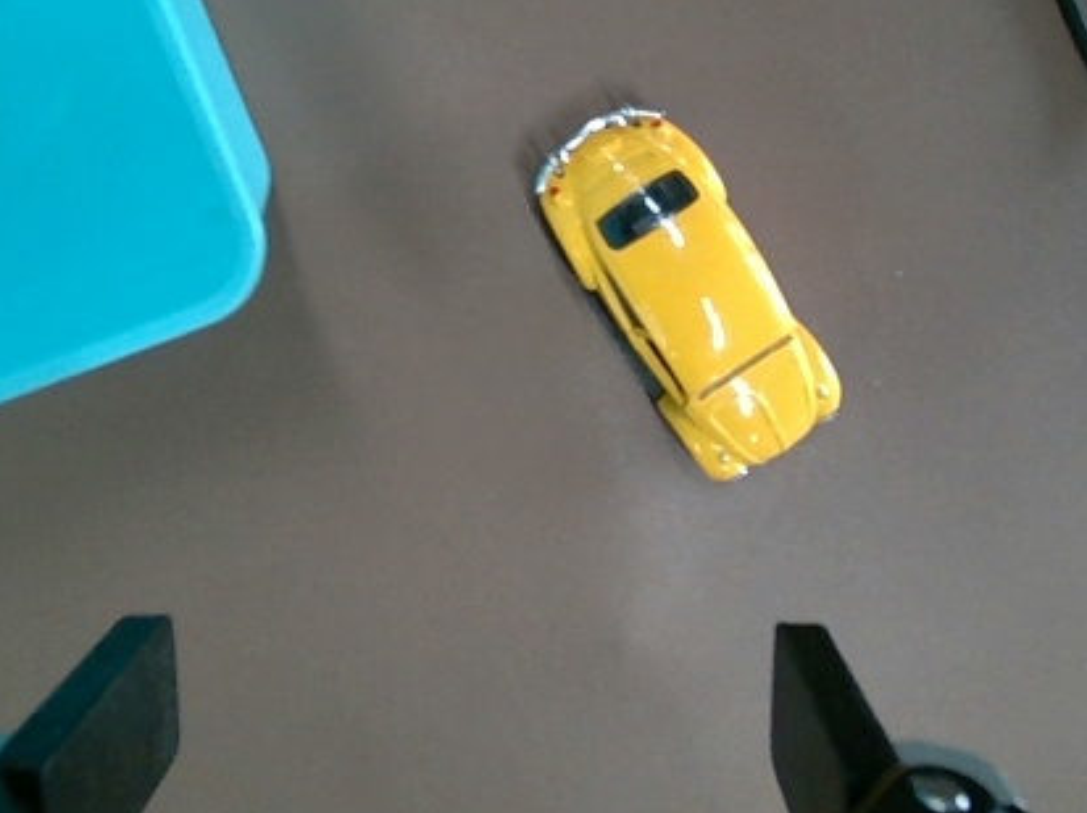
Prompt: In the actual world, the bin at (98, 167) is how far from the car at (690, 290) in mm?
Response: Somewhere around 156 mm.

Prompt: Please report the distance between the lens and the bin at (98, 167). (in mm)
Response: Around 263 mm.

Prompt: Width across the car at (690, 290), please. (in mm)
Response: I'd put it at 42 mm.

